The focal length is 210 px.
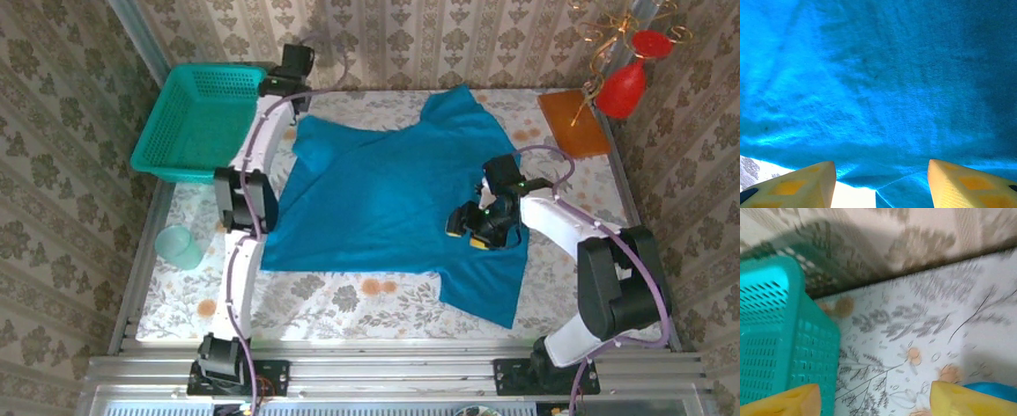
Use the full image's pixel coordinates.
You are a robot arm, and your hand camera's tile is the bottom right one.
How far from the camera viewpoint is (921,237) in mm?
186

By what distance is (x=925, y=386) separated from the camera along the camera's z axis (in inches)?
7.45

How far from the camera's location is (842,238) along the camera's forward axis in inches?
7.29

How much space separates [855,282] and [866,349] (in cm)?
8.7

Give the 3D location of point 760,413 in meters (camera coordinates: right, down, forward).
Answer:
(-0.041, 0.035, 0.069)

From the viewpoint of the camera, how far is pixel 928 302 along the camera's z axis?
0.210m

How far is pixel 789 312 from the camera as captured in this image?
0.144 metres

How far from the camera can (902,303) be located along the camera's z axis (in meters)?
0.222

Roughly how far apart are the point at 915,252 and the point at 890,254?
25 mm

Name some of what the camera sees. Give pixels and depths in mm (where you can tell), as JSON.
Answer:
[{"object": "teal mesh basket", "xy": [747, 343]}, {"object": "shirt", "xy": [1005, 390], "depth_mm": 153}]

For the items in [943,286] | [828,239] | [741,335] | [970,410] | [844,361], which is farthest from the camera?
[741,335]

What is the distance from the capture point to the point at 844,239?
0.187 metres

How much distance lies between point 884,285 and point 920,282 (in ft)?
0.135

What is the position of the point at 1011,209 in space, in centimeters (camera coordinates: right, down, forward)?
(10.0, -7.7, 16.1)

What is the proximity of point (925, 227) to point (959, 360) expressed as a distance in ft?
0.386

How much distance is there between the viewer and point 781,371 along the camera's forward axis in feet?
0.426

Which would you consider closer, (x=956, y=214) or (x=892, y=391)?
(x=956, y=214)

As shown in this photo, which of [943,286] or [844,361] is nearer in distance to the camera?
[943,286]
